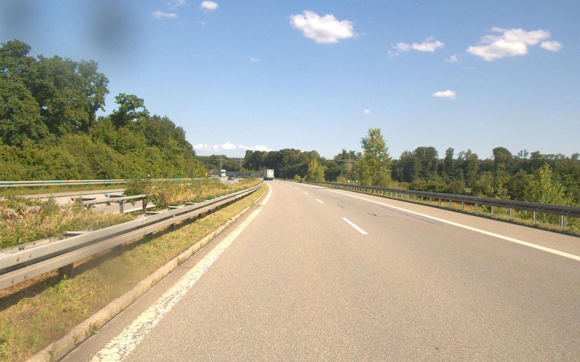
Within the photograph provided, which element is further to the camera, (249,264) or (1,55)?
(1,55)

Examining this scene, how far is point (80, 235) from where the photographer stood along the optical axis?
22.3ft

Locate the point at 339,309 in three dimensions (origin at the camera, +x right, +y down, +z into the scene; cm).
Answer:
(58, 141, 605)

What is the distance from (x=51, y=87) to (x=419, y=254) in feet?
237

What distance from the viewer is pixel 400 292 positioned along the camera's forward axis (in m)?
6.93

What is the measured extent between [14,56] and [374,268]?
264ft

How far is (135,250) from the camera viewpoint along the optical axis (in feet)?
29.4

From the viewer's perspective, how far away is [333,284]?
746 centimetres

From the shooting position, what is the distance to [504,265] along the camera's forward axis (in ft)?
30.0

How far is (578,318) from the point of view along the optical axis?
576 cm

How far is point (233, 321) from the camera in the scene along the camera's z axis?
18.5 feet

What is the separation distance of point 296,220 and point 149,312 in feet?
41.3

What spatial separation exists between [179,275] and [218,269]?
2.51 feet

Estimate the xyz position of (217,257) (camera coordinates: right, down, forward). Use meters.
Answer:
(-1.37, 1.38, 9.96)

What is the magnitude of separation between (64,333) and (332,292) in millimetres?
3361

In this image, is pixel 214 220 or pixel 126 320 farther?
pixel 214 220

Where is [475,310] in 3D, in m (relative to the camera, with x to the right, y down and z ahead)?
(2.14, 1.44, 6.04)

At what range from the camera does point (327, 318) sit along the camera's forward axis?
5.71 m

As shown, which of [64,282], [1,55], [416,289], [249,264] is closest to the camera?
[64,282]

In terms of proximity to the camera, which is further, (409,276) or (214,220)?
(214,220)

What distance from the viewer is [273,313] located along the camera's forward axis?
231 inches

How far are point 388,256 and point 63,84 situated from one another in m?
73.9

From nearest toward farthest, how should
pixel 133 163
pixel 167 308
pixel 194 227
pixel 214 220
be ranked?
pixel 167 308, pixel 194 227, pixel 214 220, pixel 133 163
